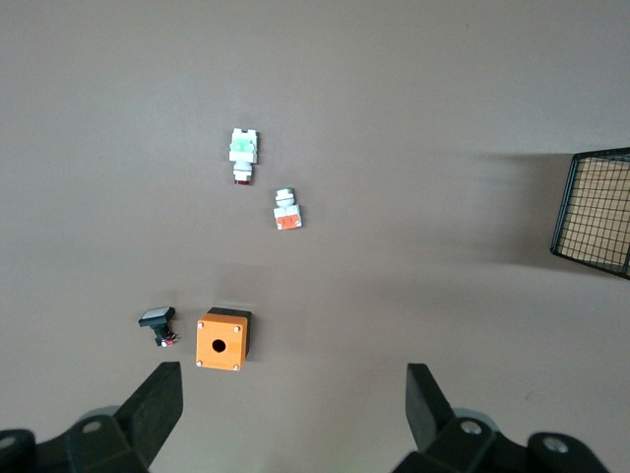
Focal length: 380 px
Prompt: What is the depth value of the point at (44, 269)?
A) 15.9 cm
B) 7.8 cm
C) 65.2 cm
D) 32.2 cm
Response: C) 65.2 cm

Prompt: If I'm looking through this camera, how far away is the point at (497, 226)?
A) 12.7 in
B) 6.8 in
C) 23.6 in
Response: C) 23.6 in

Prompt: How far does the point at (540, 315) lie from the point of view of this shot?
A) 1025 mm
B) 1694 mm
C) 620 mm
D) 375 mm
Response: C) 620 mm

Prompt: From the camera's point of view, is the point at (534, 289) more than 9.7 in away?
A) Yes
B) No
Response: A) Yes

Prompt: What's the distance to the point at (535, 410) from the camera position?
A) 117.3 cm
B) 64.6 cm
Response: B) 64.6 cm

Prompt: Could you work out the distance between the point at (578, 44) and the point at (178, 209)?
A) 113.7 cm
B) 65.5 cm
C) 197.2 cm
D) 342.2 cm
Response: B) 65.5 cm

